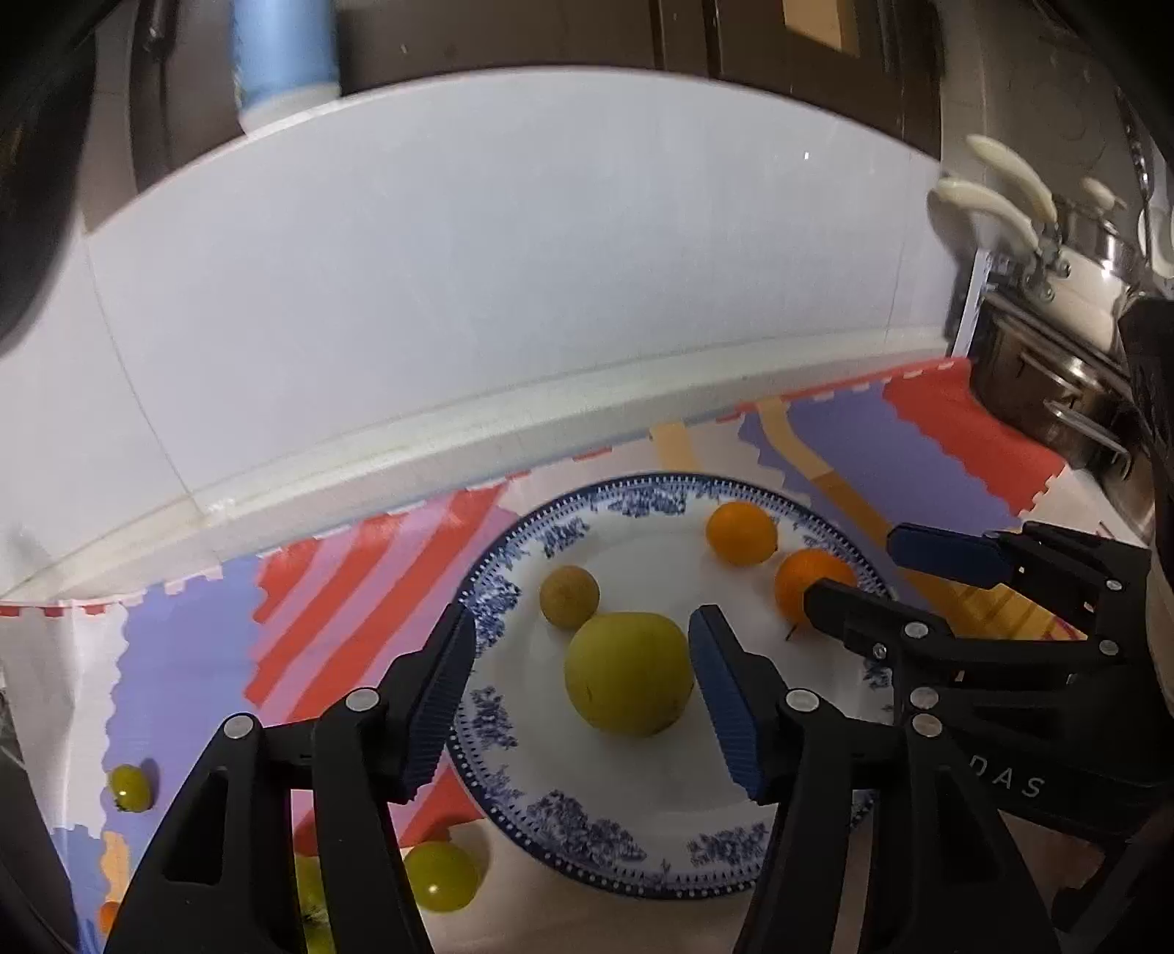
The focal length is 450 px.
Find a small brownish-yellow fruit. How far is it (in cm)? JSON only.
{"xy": [569, 594], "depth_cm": 19.6}
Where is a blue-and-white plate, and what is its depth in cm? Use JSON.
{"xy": [629, 816], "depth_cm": 13.5}
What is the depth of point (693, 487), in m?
0.257
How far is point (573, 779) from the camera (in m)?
0.148
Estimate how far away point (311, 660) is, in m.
0.195
